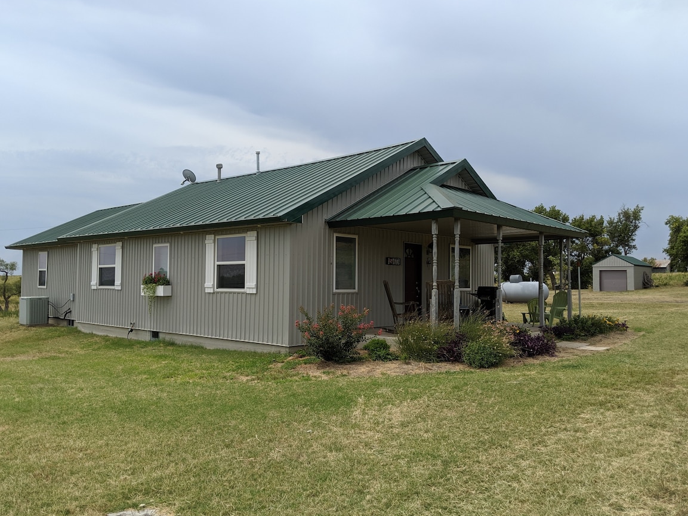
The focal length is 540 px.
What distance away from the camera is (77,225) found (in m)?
22.2

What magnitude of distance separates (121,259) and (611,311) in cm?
1802

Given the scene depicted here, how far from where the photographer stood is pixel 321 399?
22.9 feet

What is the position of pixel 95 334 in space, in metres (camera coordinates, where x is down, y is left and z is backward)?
(2.24, 7.23, -15.89)

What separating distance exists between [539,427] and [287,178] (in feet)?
33.7

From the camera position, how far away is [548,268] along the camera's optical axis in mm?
40188

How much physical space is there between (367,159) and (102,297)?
877cm

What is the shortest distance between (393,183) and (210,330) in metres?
5.45

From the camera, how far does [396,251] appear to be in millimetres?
13138

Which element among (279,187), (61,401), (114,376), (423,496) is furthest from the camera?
(279,187)

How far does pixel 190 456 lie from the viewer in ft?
16.1

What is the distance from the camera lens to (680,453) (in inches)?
187

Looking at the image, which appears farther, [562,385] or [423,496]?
[562,385]

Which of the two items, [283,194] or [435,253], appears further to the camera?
[283,194]

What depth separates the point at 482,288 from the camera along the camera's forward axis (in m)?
13.3

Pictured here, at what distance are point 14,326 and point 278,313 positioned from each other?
12.9 m

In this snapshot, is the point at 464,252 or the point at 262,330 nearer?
the point at 262,330

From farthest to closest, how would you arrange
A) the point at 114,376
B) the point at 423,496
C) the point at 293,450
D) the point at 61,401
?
the point at 114,376 > the point at 61,401 > the point at 293,450 > the point at 423,496

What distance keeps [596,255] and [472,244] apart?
37.7 metres

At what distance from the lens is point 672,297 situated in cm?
3074

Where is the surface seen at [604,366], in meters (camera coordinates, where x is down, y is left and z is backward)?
(1.72, -4.12, -8.58)

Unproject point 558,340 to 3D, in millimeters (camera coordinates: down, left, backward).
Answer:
(1864, -4820, -12212)

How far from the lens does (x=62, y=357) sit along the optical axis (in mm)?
11904
